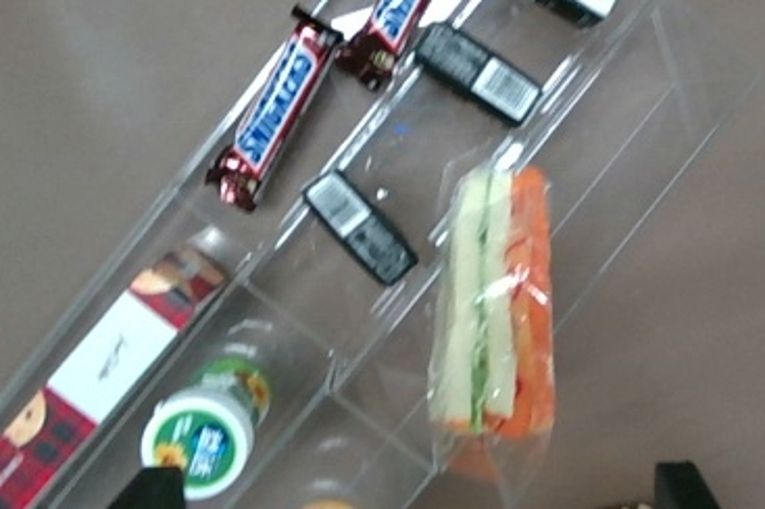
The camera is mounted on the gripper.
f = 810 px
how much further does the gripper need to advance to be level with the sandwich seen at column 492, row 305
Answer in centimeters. Approximately 22 cm.
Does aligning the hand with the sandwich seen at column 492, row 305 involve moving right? yes
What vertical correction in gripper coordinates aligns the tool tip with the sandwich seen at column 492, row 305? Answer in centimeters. Down: 3 cm.
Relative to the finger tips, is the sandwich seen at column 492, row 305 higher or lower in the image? Higher.
